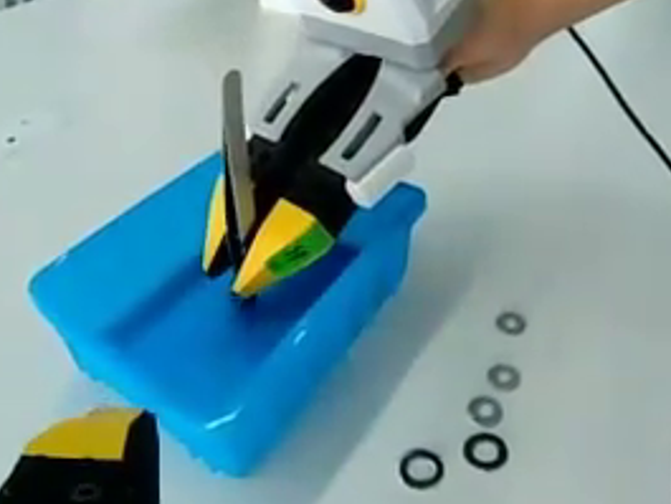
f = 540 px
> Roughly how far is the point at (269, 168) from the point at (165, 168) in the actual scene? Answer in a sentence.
From the point at (269, 168) to the point at (165, 168) it is 17.2 centimeters.
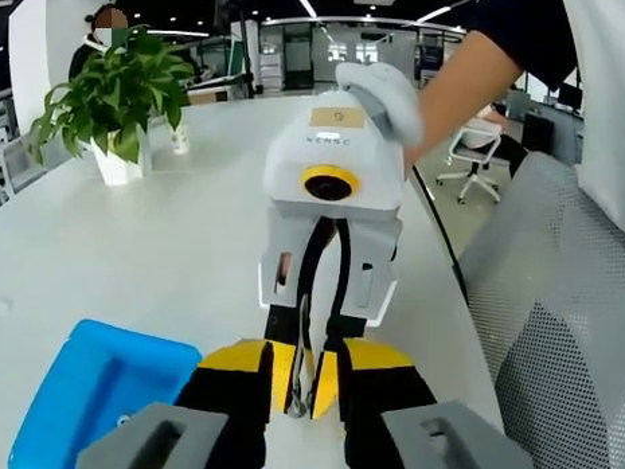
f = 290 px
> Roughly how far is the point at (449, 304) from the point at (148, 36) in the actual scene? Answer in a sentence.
From the point at (449, 304) to the point at (148, 36) it is 68.7 centimeters.
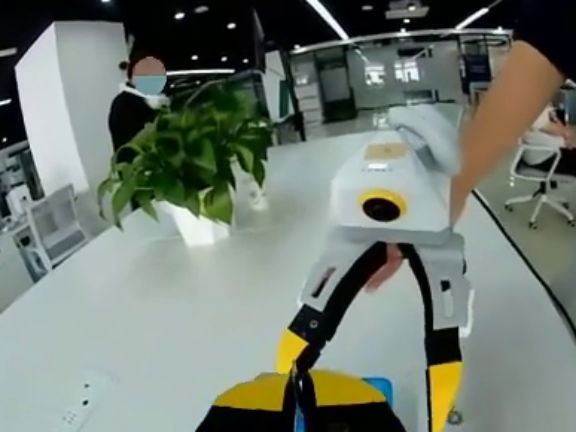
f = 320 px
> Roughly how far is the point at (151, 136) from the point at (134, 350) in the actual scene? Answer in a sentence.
From the point at (151, 136) to the point at (134, 350) it is 41.9 centimeters.
